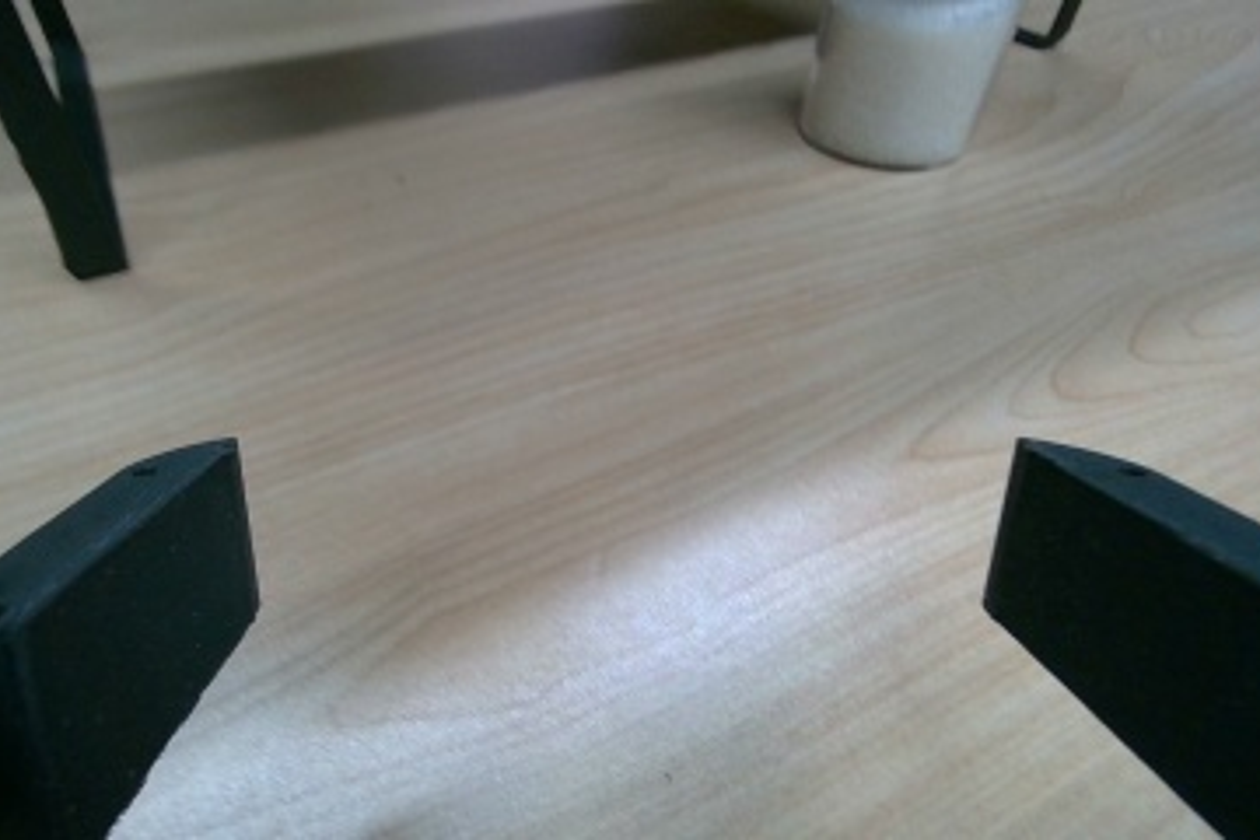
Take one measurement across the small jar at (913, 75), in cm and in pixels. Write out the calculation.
Actual size ≈ 7.9 cm
Edge pixels: (816, 54), (986, 92)
Size in the image = sqrt((986 - 816)^2 + (92 - 54)^2) = 174 px
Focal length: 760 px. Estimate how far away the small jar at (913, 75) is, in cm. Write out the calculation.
Distance = focal length * actual size / size in the image = 760 * 7.9 / 174 = 34.5 cm
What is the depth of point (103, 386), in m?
0.253
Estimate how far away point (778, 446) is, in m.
0.235
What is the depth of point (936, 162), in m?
0.372
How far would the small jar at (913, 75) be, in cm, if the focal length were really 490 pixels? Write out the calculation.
Distance = focal length * actual size / size in the image = 490 * 7.9 / 174 = 22.2 cm
